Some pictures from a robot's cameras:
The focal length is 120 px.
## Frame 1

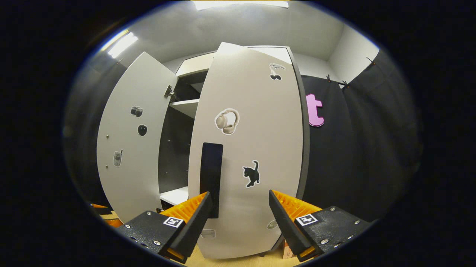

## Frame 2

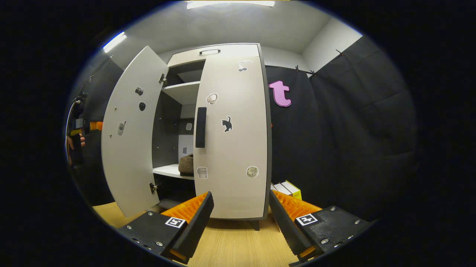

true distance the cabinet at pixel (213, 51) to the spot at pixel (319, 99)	89.6 centimeters
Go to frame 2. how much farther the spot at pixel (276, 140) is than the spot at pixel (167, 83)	31.2 centimeters
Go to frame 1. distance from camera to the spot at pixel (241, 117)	24.1 centimeters
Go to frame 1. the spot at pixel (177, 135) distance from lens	50.3 centimeters
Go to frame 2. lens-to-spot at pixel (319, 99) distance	78.7 centimeters
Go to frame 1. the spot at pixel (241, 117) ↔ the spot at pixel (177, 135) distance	39.6 centimeters
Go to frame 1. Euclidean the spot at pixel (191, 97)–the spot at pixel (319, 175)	90.4 centimeters
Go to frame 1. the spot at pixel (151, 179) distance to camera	33.5 centimeters
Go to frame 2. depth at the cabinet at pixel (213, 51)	45.6 centimeters
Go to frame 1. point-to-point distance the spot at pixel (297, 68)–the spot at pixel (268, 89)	18.1 centimeters
